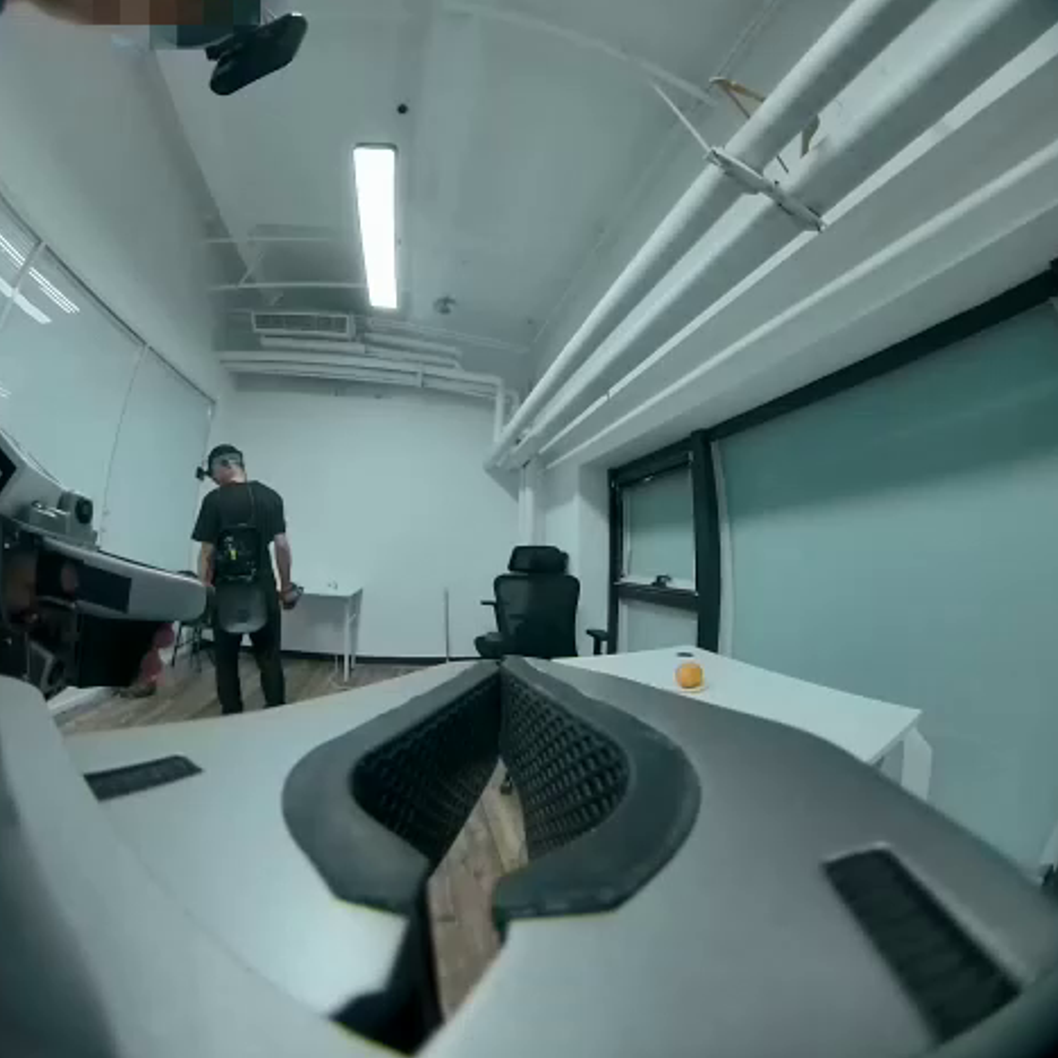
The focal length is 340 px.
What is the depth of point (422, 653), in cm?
303.1
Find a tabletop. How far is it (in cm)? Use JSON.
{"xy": [794, 707], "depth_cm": 61.0}
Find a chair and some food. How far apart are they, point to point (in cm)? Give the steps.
Chair: pixel (533, 594), depth ≈ 200.4 cm
Food: pixel (689, 676), depth ≈ 82.8 cm
Difference in the image plane ≈ 37.6 cm
Depth difference = 200.4 − 82.8 = 117.6 cm
Straight-line distance = √(difference in the image plane² + depth difference²) = √(37.6² + 117.6²) = 123.5 cm
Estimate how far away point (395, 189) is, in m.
1.373
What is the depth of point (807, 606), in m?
1.097
